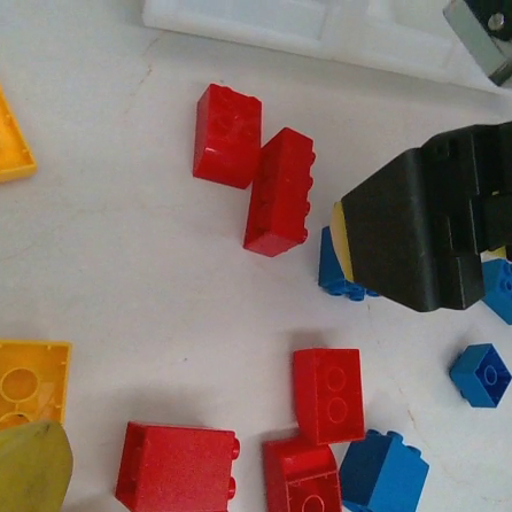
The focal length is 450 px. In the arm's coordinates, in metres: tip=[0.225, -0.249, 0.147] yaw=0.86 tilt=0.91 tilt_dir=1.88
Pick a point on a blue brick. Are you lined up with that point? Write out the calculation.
Blue brick: pixel (384, 471)
Going straight down, the gripper lands at: (146, 428)
Offset right in the image ≈ 0.122 m
Offset up in the image ≈ -0.024 m
Image right, in the arm's axes = (cos(yaw), sin(yaw)) = (cos(0.86), sin(0.86)) = (0.652, 0.758)
Image up, in the arm's axes = (-sin(yaw), cos(yaw)) = (-0.758, 0.652)
Move = offset right × image right + offset up × image up = 0.122 × (0.652, 0.758) + (-0.024) × (-0.758, 0.652) = (0.098, 0.077) m
New position = tip + move = (0.225, -0.249) + (0.098, 0.077) = (0.323, -0.172) m
Distance to move = √(0.098² + 0.077²) = 0.125 m
Lined up (within 0.02 m)? 0.125 ≥ 0.02, so no
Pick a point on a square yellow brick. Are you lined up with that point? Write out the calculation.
Square yellow brick: pixel (18, 378)
Going straight down, the gripper lands at: (146, 428)
Offset right in the image ≈ -0.046 m
Offset up in the image ≈ 0.018 m
Image right, in the arm's axes = (cos(yaw), sin(yaw)) = (cos(0.86), sin(0.86)) = (0.652, 0.758)
Image up, in the arm's axes = (-sin(yaw), cos(yaw)) = (-0.758, 0.652)
Move = offset right × image right + offset up × image up = -0.046 × (0.652, 0.758) + 0.018 × (-0.758, 0.652) = (-0.044, -0.023) m
New position = tip + move = (0.225, -0.249) + (-0.044, -0.023) = (0.181, -0.272) m
Distance to move = √((-0.044)² + (-0.023)²) = 0.050 m
Lined up (within 0.02 m)? 0.050 ≥ 0.02, so no
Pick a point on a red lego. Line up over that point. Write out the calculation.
Red lego: pixel (175, 467)
Going straight down, the gripper lands at: (146, 428)
Offset right in the image ≈ 0.012 m
Offset up in the image ≈ -0.015 m
Image right, in the arm's axes = (cos(yaw), sin(yaw)) = (cos(0.86), sin(0.86)) = (0.652, 0.758)
Image up, in the arm's axes = (-sin(yaw), cos(yaw)) = (-0.758, 0.652)
Move = offset right × image right + offset up × image up = 0.012 × (0.652, 0.758) + (-0.015) × (-0.758, 0.652) = (0.019, -0.001) m
New position = tip + move = (0.225, -0.249) + (0.019, -0.001) = (0.244, -0.250) m
Distance to move = √(0.019² + (-0.001)²) = 0.019 m
Already lined up (within 0.02 m)? 0.019 < 0.02, so yes
